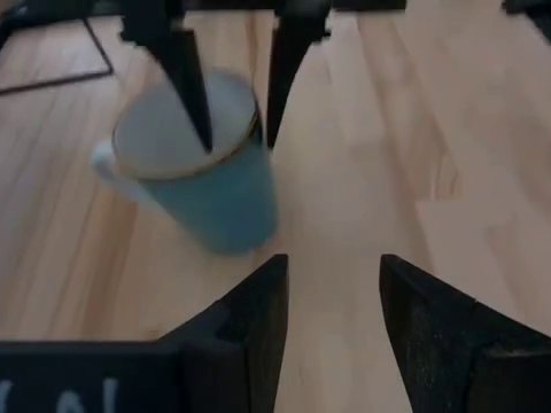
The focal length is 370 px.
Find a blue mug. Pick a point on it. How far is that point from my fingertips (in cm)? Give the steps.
Where the fingertips would meet: at (341, 275), depth ≈ 11.0 cm
Blue mug: at (210, 188), depth ≈ 22.3 cm
Ahead = object depth - fingertip depth = 22.3 - 11.0 = 11.3 cm
Right of the fingertips ≈ -6.8 cm
Down from the fingertips ≈ -3.2 cm
Distance = √(ahead² + right² + down²) = √(11.3² + (-6.8)² + (-3.2)²) = 13.6 cm
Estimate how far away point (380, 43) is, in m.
0.45
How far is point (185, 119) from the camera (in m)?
0.24
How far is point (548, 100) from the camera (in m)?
0.36
